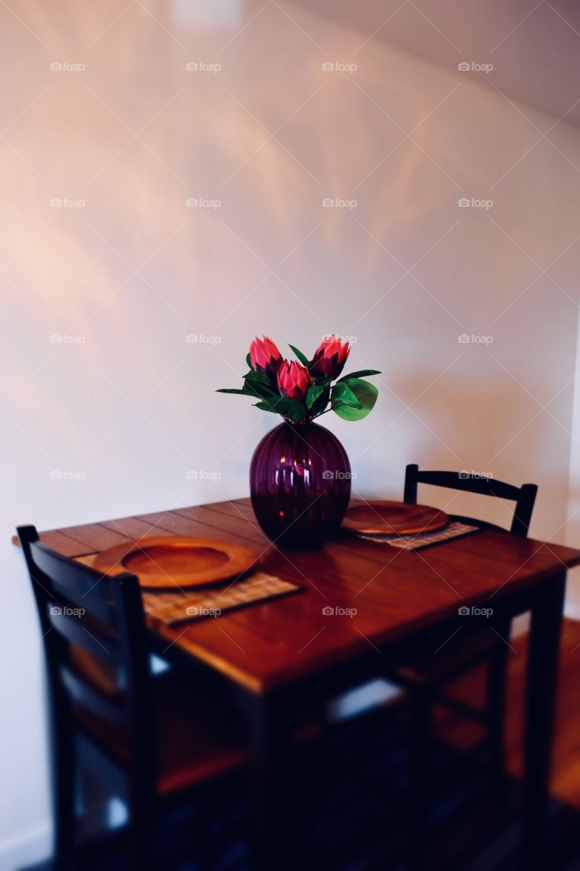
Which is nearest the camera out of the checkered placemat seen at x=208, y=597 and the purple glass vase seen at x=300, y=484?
checkered placemat
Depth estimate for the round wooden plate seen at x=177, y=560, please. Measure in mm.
1790
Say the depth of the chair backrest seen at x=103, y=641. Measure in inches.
62.1
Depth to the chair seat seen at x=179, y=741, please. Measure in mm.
1666
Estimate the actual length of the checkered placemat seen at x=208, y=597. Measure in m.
0.398
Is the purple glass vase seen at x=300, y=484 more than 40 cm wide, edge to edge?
No.
